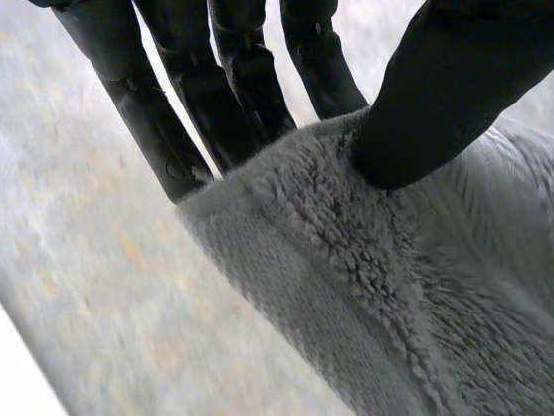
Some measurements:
<question>Range to the point at [148, 413] (cm)? Digits only.</question>
<answer>64.4</answer>
<question>What's the camera's distance to the point at [170, 266] (cm)? Digits only.</question>
<answer>70.0</answer>
<question>Range to the point at [144, 214] (cm)? Digits only.</question>
<answer>72.0</answer>
<question>Estimate the real-world distance between the point at [170, 266] and the point at [82, 305]. Report lengths in cm. Digits only.</question>
<answer>15.9</answer>
<question>Kindly provide the distance between the point at [144, 214] and the point at [49, 186]. Report lengths in cm. Digits only.</question>
<answer>18.4</answer>
